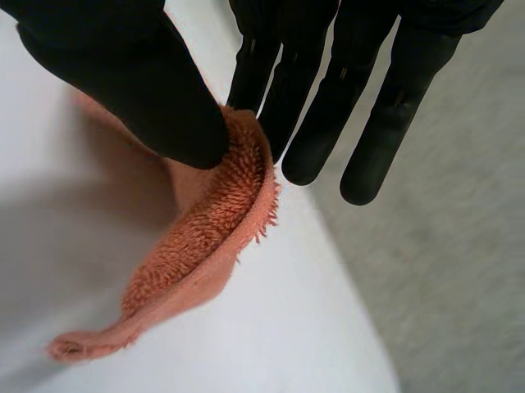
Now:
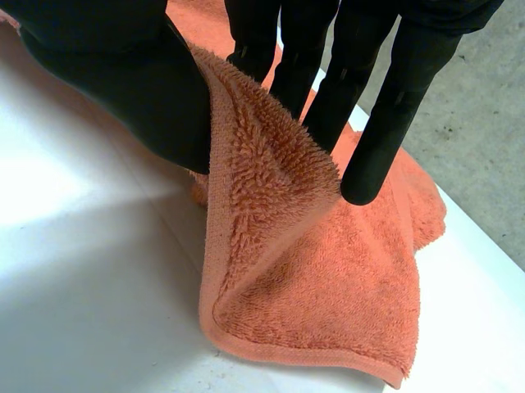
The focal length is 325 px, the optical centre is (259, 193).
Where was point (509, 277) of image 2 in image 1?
[338, 298]
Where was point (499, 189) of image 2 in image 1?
[356, 225]
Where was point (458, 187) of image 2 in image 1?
[327, 215]
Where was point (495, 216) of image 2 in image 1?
[347, 246]
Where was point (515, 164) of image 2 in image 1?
[372, 209]
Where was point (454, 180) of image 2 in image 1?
[327, 208]
